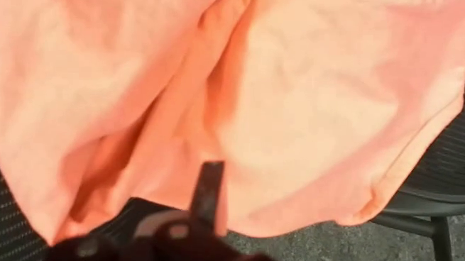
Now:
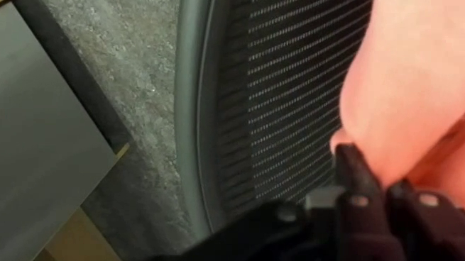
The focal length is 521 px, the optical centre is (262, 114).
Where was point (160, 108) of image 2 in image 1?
out of view
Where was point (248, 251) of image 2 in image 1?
on the gripper
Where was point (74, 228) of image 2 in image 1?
out of view
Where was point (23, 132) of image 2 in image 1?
out of view
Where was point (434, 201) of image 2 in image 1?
on the gripper
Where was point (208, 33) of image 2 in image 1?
out of view
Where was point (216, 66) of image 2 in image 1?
out of view
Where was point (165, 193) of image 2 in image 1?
out of view
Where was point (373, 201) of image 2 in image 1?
on the gripper
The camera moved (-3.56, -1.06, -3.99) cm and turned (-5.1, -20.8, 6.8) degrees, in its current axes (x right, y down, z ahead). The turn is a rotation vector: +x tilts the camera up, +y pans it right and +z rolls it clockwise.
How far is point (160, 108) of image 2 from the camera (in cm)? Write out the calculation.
Same point in image 1: out of view, so can't triangulate
Depth by eye ≈ 180.4 cm
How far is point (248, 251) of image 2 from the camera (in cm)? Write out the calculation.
Same point in image 1: it moves with the camera, so can't triangulate
Depth by eye ≈ 10.6 cm
